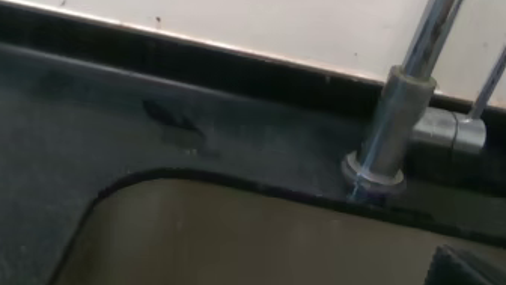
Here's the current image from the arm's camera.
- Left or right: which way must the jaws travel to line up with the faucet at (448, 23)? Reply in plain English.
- Right, as far as I can tell.
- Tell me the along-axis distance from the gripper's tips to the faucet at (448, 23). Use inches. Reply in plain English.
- 10.5 in along the approach axis.
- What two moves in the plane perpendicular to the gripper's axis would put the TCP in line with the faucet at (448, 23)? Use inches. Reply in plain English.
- It's 7.1 in to the right and 2.0 in down in the gripper's frame.
